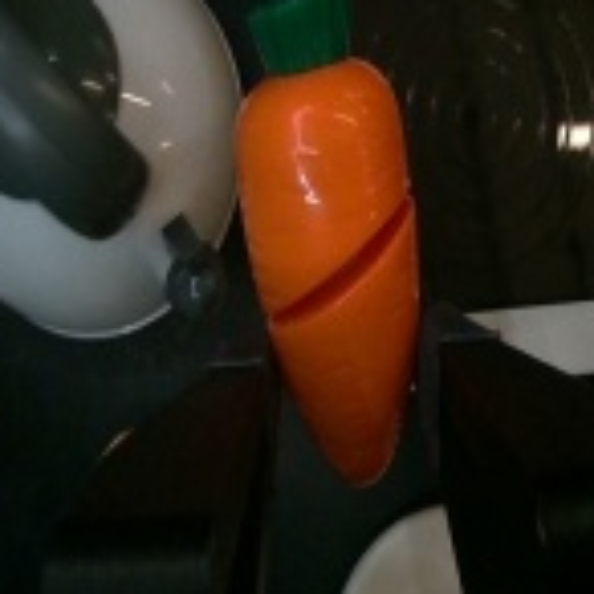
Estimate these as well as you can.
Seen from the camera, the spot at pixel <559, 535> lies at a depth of 2.8 in.
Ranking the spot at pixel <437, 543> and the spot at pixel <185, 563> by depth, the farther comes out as the spot at pixel <437, 543>.
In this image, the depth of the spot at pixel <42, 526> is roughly 9.9 in.
